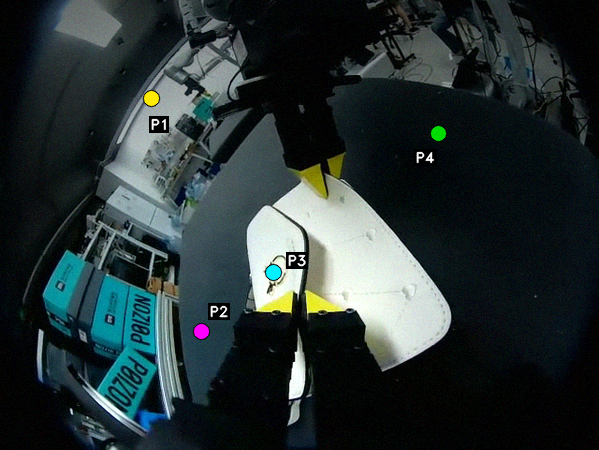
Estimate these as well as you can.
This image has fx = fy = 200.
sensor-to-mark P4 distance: 15.8 centimetres
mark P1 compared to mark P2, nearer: Mark P2
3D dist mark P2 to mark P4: 47.3 centimetres
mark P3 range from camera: 15.4 centimetres
